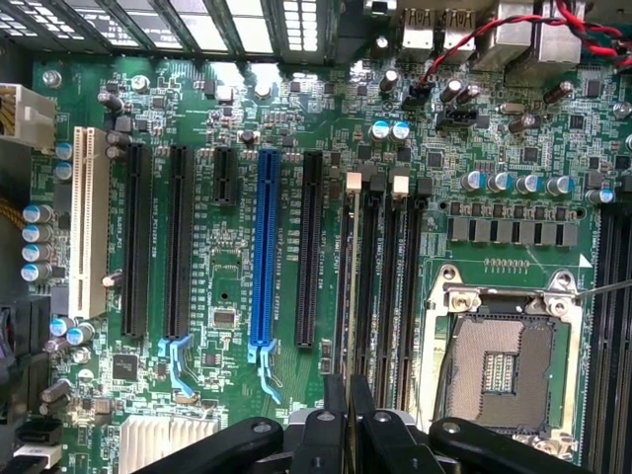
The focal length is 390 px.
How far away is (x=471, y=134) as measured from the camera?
0.607ft

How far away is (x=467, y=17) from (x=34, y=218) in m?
0.215

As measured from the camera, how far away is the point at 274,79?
7.27 inches

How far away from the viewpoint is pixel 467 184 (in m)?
0.180

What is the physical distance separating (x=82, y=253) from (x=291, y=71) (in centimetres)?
12.8

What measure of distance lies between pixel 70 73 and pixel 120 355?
138mm

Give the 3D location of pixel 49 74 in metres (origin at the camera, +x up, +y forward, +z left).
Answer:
(0.079, 0.182, 0.126)

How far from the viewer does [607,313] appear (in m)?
0.186

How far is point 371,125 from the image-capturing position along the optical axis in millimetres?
185

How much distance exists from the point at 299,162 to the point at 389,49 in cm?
6.8

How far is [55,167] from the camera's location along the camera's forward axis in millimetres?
185

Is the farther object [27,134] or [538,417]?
[538,417]

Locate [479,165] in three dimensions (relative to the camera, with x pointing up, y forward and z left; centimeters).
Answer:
(3.7, 18.5, -7.9)

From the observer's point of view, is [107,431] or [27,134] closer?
[27,134]

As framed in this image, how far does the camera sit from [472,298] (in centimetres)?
18.5

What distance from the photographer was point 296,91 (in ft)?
0.606
